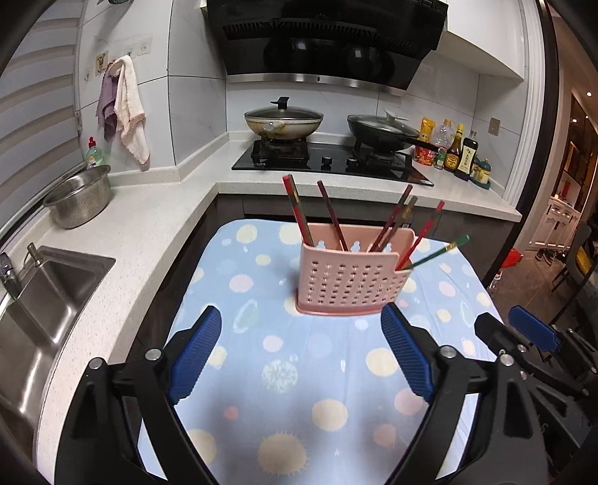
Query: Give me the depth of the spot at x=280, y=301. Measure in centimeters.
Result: The depth is 39.8 centimeters.
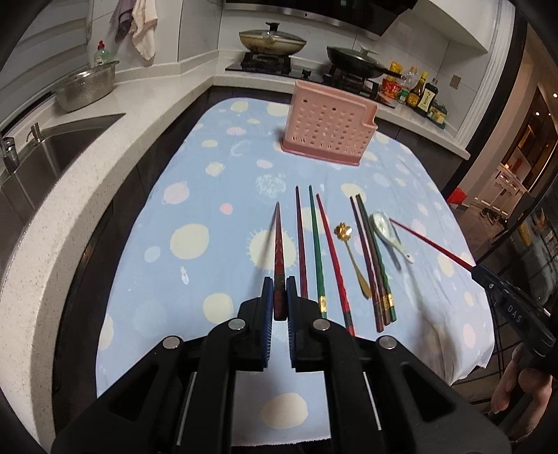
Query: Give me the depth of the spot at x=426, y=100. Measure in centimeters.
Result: The depth is 85.4 centimeters.
